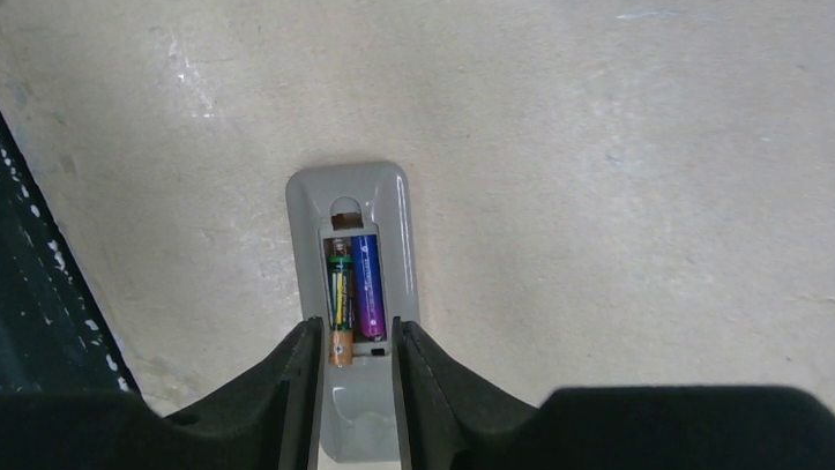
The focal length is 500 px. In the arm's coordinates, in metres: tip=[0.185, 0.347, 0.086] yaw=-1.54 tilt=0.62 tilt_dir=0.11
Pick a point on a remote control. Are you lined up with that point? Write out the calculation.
Remote control: pixel (349, 187)
Going straight down, the gripper lands at: (367, 264)
Offset right in the picture ≈ -0.007 m
Offset up in the picture ≈ 0.030 m
Picture right, in the arm's axes = (cos(yaw), sin(yaw)) = (cos(-1.54), sin(-1.54)) = (0.031, -1.000)
Picture up, in the arm's axes = (-sin(yaw), cos(yaw)) = (1.000, 0.031)
Move = offset right · picture right + offset up · picture up = -0.007 · (0.031, -1.000) + 0.030 · (1.000, 0.031) = (0.030, 0.008) m
Target = tip + move = (0.185, 0.347) + (0.030, 0.008) = (0.215, 0.355) m
Length of the move = √(0.030² + 0.008²) = 0.031 m
Lined up (within 0.02 m)? 0.031 ≥ 0.02, so no
